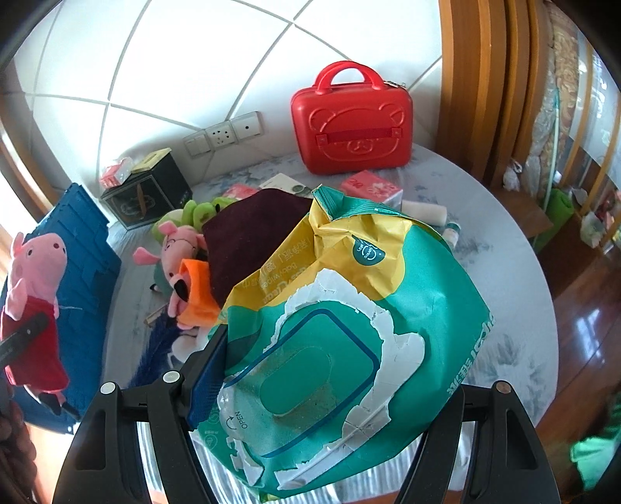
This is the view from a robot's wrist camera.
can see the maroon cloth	Yes
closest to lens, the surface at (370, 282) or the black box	surface at (370, 282)
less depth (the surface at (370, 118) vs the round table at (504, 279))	round table at (504, 279)
